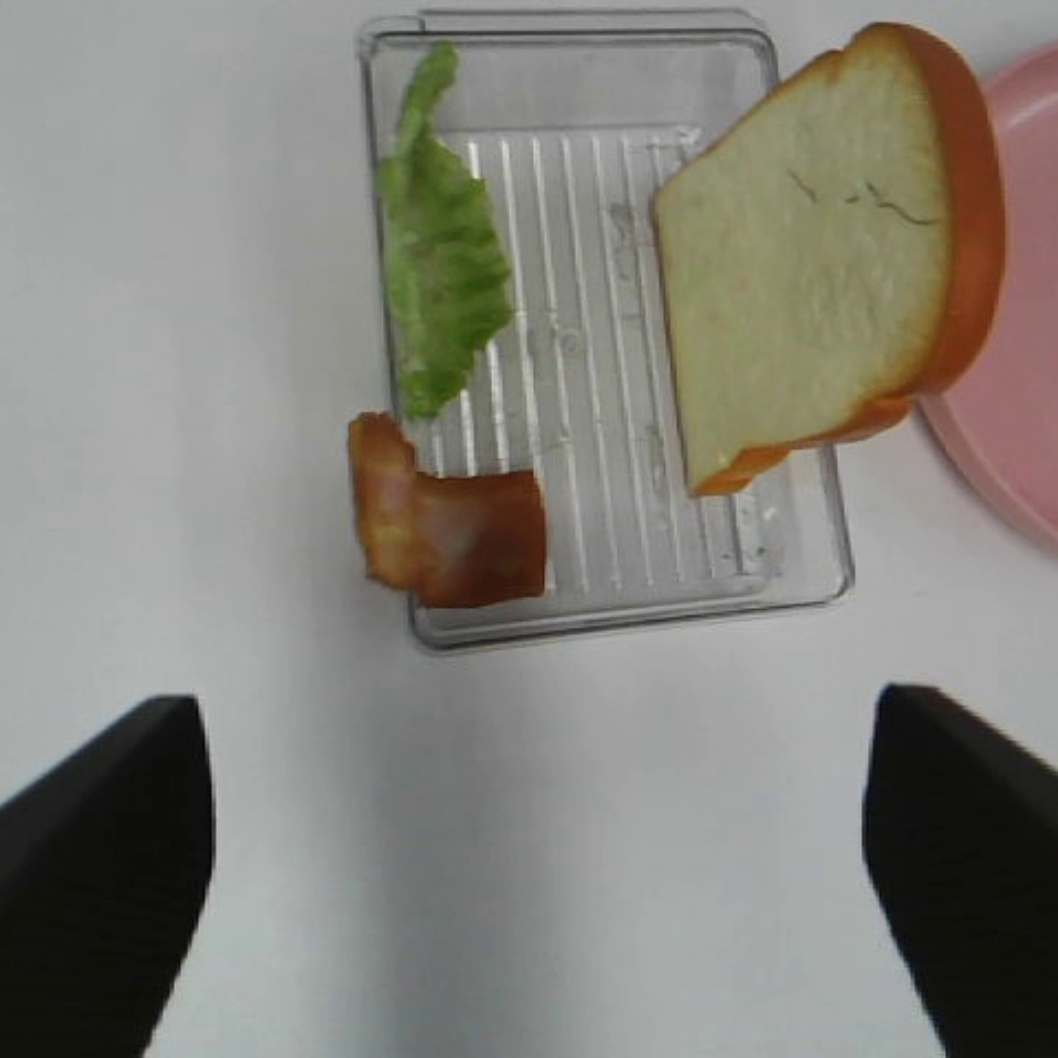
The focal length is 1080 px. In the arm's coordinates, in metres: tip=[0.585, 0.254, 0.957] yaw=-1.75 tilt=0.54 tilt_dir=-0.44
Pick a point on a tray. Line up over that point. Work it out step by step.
Tray: pixel (571, 109)
Where the gripper would land: (405, 693)
Offset right in the picture ≈ 0.052 m
Offset up in the picture ≈ 0.202 m
Picture right, in the arm's axes = (cos(yaw), sin(yaw)) = (cos(-1.75), sin(-1.75)) = (-0.178, -0.984)
Picture up, in the arm's axes = (-sin(yaw), cos(yaw)) = (0.984, -0.178)
Move = offset right * picture right + offset up * picture up = 0.052 * (-0.178, -0.984) + 0.202 * (0.984, -0.178) = (0.190, -0.087) m
New position = tip + move = (0.585, 0.254) + (0.190, -0.087) = (0.775, 0.167) m
Length of the move = sqrt(0.190^2 + (-0.087)^2) = 0.209 m
Lined up before the move (within 0.02 m)? 0.209 >= 0.02, so no
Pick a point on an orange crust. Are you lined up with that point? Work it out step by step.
Orange crust: pixel (953, 89)
Where the gripper would land: (405, 693)
Offset right in the picture ≈ 0.116 m
Offset up in the picture ≈ 0.146 m
Picture right, in the arm's axes = (cos(yaw), sin(yaw)) = (cos(-1.75), sin(-1.75)) = (-0.178, -0.984)
Picture up, in the arm's axes = (-sin(yaw), cos(yaw)) = (0.984, -0.178)
Move = offset right * picture right + offset up * picture up = 0.116 * (-0.178, -0.984) + 0.146 * (0.984, -0.178) = (0.123, -0.140) m
New position = tip + move = (0.585, 0.254) + (0.123, -0.140) = (0.708, 0.114) m
Length of the move = sqrt(0.123^2 + (-0.140)^2) = 0.186 m
Lined up (within 0.02 m)? 0.186 >= 0.02, so no
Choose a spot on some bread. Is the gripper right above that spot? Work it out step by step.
Bread: pixel (832, 243)
Where the gripper would land: (405, 693)
Offset right in the picture ≈ 0.104 m
Offset up in the picture ≈ 0.122 m
Picture right, in the arm's axes = (cos(yaw), sin(yaw)) = (cos(-1.75), sin(-1.75)) = (-0.178, -0.984)
Picture up, in the arm's axes = (-sin(yaw), cos(yaw)) = (0.984, -0.178)
Move = offset right * picture right + offset up * picture up = 0.104 * (-0.178, -0.984) + 0.122 * (0.984, -0.178) = (0.102, -0.124) m
New position = tip + move = (0.585, 0.254) + (0.102, -0.124) = (0.687, 0.130) m
Length of the move = sqrt(0.102^2 + (-0.124)^2) = 0.161 m
Lined up (within 0.02 m)? 0.161 >= 0.02, so no
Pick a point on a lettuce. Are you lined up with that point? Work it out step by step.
Lettuce: pixel (444, 263)
Where the gripper would land: (405, 693)
Offset right in the picture ≈ 0.009 m
Offset up in the picture ≈ 0.142 m
Picture right, in the arm's axes = (cos(yaw), sin(yaw)) = (cos(-1.75), sin(-1.75)) = (-0.178, -0.984)
Picture up, in the arm's axes = (-sin(yaw), cos(yaw)) = (0.984, -0.178)
Move = offset right * picture right + offset up * picture up = 0.009 * (-0.178, -0.984) + 0.142 * (0.984, -0.178) = (0.138, -0.034) m
New position = tip + move = (0.585, 0.254) + (0.138, -0.034) = (0.723, 0.220) m
Length of the move = sqrt(0.138^2 + (-0.034)^2) = 0.142 m
Lined up (within 0.02 m)? 0.142 >= 0.02, so no
